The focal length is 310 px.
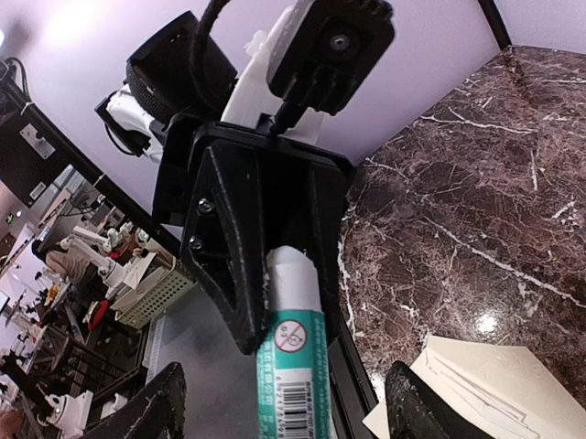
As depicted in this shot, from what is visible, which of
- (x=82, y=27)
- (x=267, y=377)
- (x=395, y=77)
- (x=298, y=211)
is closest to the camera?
(x=267, y=377)

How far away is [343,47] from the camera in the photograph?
0.106 m

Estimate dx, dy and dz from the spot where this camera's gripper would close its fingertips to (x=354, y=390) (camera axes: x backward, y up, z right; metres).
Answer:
(-0.234, -0.149, 0.083)

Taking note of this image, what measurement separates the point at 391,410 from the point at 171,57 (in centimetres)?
21.1

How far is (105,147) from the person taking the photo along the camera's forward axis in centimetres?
60.6

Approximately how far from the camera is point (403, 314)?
35.8 cm

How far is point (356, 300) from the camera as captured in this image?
42.4 centimetres

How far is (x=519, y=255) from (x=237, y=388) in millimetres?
441

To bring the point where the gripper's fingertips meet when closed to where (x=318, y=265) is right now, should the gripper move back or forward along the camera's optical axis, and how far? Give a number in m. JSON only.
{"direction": "forward", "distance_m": 0.019}

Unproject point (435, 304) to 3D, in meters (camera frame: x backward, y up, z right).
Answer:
(-0.337, -0.100, 0.181)

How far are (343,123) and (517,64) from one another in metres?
0.438

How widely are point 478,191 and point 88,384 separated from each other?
318.3cm

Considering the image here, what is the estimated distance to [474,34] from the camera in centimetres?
60.3

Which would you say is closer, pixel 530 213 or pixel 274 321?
pixel 274 321

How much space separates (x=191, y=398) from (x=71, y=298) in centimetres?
309.1

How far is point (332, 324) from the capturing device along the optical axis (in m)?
0.101

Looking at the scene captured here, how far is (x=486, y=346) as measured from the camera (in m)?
0.258

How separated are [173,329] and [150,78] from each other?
662 mm

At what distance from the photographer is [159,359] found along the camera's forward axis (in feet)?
2.125

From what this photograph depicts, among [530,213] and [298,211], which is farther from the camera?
[530,213]

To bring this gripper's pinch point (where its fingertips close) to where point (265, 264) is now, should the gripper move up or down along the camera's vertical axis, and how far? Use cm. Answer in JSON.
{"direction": "up", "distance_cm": 3.7}

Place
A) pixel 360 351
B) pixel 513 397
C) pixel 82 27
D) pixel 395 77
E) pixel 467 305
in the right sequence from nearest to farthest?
1. pixel 513 397
2. pixel 467 305
3. pixel 360 351
4. pixel 82 27
5. pixel 395 77

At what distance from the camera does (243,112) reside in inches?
5.83

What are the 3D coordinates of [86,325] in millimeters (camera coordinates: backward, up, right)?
(-2573, -1041, -1965)

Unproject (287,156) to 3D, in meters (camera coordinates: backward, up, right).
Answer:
(-0.141, 0.029, 0.001)

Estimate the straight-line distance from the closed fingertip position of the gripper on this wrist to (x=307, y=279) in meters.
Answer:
0.034
